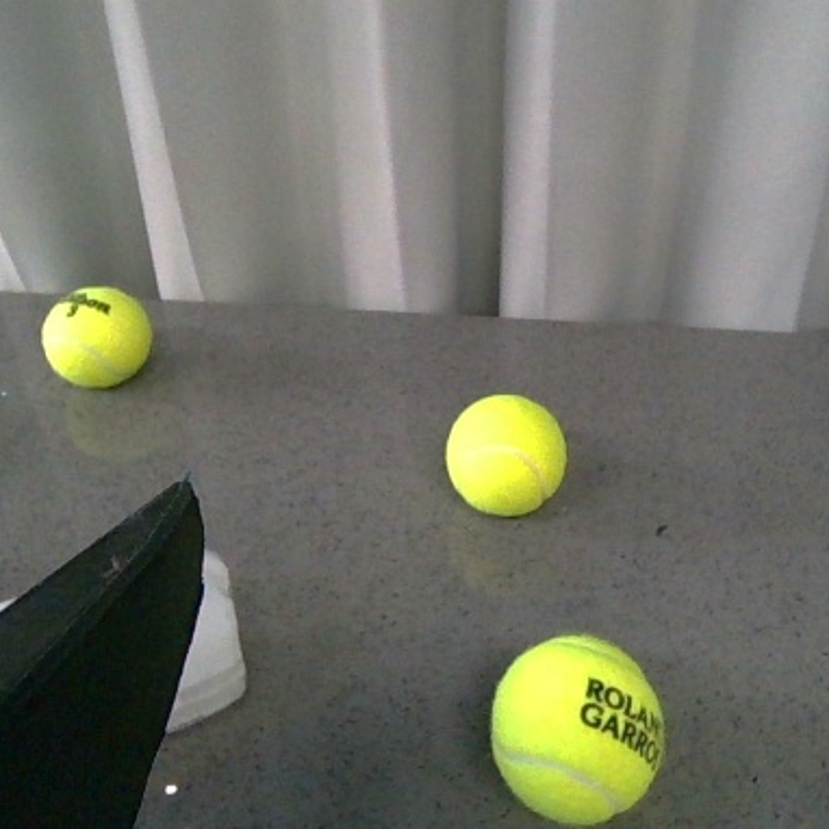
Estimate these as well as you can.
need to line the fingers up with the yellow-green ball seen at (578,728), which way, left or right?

right

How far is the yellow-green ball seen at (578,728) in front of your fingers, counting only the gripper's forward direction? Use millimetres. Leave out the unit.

122

